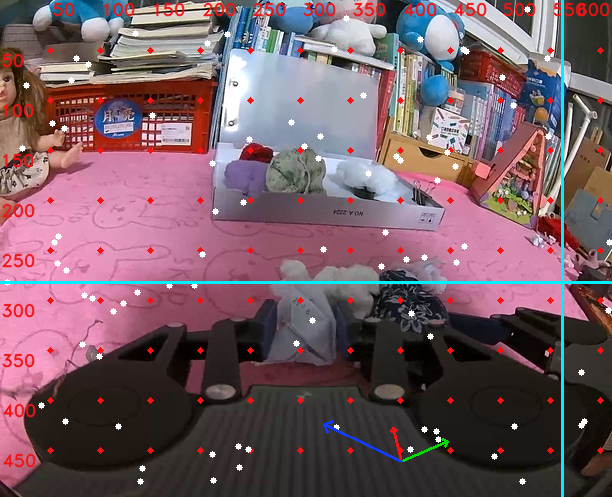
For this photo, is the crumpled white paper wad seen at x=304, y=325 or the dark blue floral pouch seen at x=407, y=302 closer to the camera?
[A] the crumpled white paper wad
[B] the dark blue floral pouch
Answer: A
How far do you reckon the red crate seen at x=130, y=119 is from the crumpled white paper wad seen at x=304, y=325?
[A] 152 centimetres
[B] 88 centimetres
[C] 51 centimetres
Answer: C
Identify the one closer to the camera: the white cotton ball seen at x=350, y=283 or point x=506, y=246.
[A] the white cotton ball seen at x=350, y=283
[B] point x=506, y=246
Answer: A
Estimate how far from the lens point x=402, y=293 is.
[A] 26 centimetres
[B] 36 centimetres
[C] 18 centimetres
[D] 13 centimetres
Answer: C
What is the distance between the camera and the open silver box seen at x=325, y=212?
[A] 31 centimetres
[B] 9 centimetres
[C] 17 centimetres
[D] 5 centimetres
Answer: A
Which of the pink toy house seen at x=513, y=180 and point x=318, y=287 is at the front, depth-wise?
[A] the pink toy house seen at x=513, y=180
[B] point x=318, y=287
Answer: B
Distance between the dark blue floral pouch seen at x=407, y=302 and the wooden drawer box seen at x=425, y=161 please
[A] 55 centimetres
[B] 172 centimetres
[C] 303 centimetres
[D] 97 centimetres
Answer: A
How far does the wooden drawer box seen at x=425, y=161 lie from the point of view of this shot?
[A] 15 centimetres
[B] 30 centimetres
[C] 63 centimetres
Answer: C
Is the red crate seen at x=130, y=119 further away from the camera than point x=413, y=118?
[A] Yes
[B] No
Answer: B
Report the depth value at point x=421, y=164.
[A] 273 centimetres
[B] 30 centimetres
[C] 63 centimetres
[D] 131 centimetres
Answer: C
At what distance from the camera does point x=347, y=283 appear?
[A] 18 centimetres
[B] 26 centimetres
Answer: A
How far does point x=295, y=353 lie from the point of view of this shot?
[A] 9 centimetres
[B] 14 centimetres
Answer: B
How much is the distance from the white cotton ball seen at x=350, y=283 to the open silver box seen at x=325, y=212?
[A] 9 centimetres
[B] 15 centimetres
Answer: B
